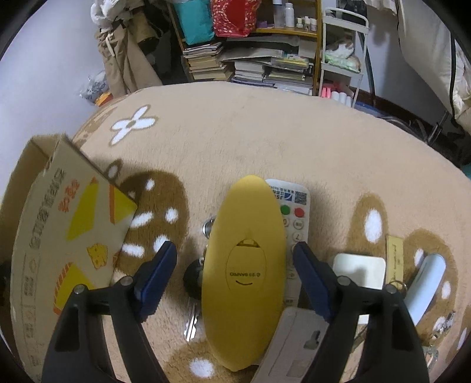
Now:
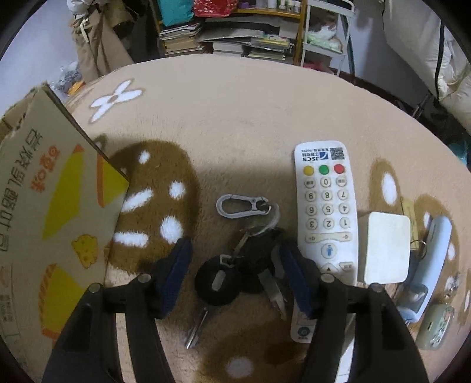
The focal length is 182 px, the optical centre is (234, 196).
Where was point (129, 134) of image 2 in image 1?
[141, 161]
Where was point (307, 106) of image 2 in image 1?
[300, 139]
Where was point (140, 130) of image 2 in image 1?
[150, 159]
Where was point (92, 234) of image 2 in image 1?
[103, 243]
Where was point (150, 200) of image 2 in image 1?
[150, 221]
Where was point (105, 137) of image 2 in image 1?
[121, 161]
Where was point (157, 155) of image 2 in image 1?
[159, 184]
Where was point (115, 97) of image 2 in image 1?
[133, 123]
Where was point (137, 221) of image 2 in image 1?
[139, 237]
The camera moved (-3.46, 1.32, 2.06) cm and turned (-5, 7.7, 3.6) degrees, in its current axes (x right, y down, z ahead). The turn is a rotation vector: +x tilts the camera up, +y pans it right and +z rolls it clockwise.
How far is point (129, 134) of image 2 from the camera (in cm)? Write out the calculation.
In image 1: (141, 161)
Lens distortion: too large to triangulate
Depth by eye ≈ 15.7 cm
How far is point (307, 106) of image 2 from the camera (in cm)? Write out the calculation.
In image 1: (300, 139)
Lens distortion: too large to triangulate
Depth by eye ≈ 16.4 cm
